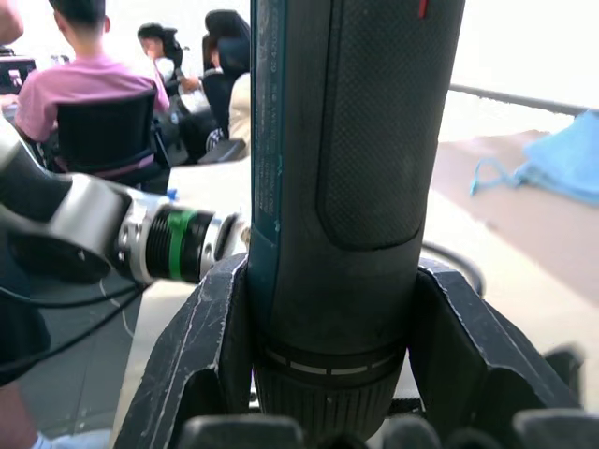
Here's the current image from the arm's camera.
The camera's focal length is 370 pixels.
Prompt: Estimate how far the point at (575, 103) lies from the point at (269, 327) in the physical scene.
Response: Estimated: 0.977 m.

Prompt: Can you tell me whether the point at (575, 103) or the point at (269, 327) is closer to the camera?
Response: The point at (269, 327) is closer.

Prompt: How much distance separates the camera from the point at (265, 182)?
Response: Around 0.066 m.

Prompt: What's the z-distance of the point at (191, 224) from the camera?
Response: It's about 0.264 m away.

